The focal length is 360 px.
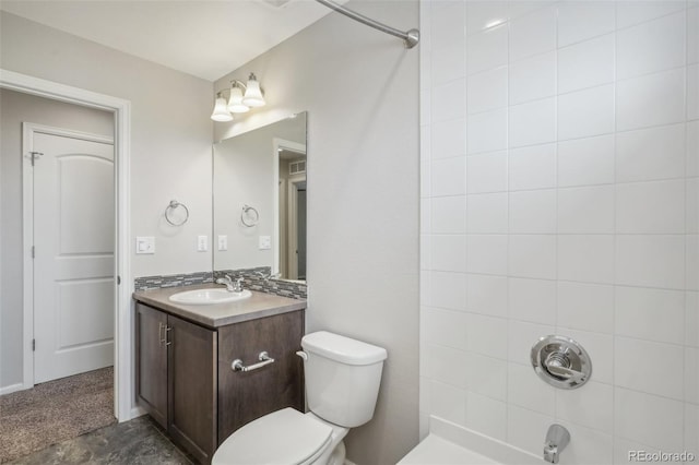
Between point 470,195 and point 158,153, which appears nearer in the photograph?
point 470,195

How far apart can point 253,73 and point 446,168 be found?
1566 millimetres

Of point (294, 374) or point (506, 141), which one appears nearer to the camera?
point (506, 141)

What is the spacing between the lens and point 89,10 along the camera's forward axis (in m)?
1.88

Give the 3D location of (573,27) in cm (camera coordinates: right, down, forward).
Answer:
(70, -64, 113)

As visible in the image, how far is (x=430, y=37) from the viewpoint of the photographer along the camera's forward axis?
4.87 ft

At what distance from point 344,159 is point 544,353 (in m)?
1.20

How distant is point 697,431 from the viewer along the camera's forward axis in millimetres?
958

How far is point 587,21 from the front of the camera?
1.11 meters

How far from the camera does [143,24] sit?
1.99 metres

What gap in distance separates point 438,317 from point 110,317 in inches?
120

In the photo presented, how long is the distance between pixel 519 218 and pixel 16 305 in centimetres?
342

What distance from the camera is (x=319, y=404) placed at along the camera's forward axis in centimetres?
162

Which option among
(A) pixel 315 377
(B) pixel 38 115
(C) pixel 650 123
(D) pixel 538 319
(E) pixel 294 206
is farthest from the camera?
(B) pixel 38 115

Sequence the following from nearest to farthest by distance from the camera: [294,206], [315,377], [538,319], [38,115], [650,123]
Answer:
[650,123] → [538,319] → [315,377] → [294,206] → [38,115]

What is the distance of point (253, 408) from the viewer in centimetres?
176

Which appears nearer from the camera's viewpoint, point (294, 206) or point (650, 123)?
point (650, 123)

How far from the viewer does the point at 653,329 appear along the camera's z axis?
3.32ft

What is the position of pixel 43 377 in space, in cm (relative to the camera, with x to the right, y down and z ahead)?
(-239, 113, 281)

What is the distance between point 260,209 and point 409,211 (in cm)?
113

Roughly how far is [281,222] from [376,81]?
96cm

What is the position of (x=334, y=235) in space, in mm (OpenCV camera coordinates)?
(-77, 14, 1877)

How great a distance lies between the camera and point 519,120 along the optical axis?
4.08 feet
